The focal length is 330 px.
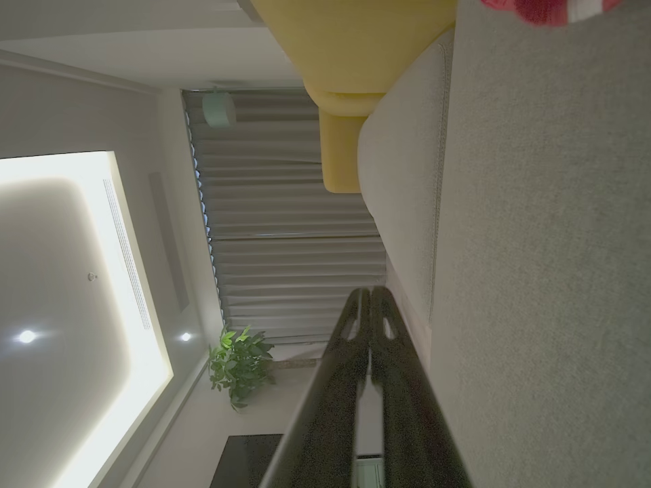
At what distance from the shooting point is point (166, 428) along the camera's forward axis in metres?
3.106

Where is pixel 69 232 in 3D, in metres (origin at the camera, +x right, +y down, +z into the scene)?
(-1.682, -0.068, 2.401)

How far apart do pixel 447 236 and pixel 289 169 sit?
3516mm

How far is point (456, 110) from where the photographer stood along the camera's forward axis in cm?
33.0

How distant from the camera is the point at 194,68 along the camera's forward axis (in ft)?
8.377

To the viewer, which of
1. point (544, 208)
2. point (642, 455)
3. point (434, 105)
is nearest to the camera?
point (642, 455)

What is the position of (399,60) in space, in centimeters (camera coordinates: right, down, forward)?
(17.7, -43.7, 81.5)

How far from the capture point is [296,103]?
3.558 metres

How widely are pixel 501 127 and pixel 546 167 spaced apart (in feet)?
0.212

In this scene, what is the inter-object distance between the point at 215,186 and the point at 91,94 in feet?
4.330

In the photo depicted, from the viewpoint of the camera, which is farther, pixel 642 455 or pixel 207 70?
pixel 207 70

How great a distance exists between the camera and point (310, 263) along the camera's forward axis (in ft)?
13.165

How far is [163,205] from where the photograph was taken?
11.957 feet

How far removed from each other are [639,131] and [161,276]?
385.4 centimetres

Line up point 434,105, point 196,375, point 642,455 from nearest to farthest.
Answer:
point 642,455
point 434,105
point 196,375

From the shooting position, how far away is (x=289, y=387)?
11.578 feet

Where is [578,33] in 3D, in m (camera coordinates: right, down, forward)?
(0.119, -0.100, 0.148)

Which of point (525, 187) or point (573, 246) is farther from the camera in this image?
point (525, 187)

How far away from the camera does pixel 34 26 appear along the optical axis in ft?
5.799

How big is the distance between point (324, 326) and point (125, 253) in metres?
2.267

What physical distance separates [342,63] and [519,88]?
0.773 meters

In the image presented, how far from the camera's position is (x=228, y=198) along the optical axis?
3878 millimetres

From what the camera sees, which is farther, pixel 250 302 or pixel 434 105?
pixel 250 302
